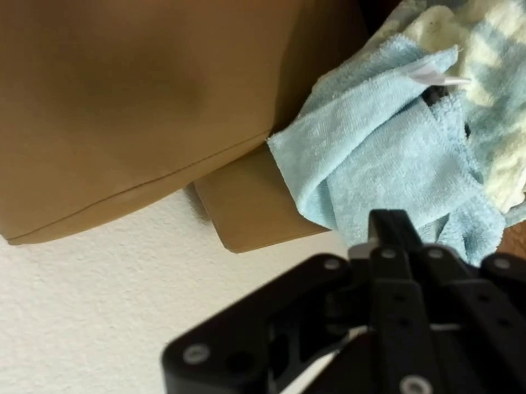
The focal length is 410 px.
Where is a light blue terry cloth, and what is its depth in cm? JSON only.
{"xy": [371, 152], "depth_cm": 29.1}
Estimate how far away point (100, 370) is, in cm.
34.2
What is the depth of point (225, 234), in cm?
42.7
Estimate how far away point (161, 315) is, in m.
0.408
